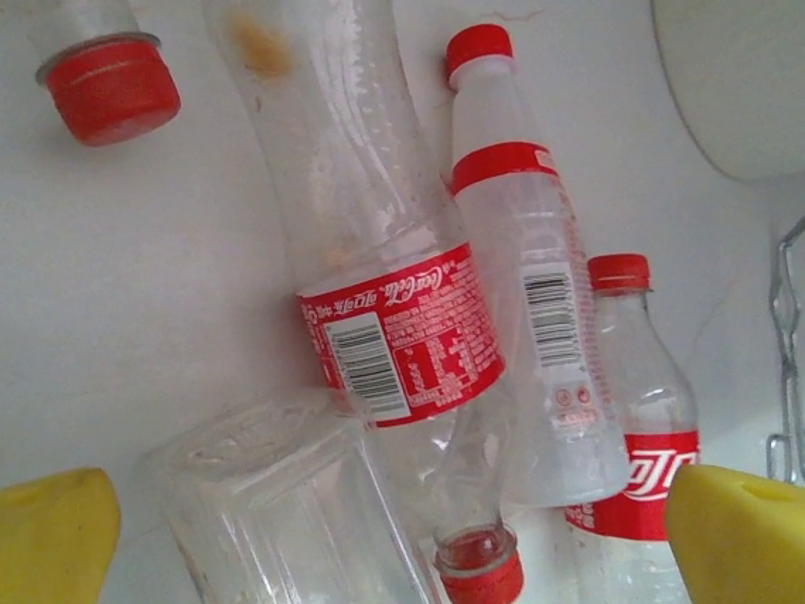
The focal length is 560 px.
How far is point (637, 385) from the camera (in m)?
0.250
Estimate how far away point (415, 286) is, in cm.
16.4
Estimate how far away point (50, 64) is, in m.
0.132
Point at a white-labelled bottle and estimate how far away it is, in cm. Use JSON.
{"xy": [568, 460], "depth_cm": 20.1}
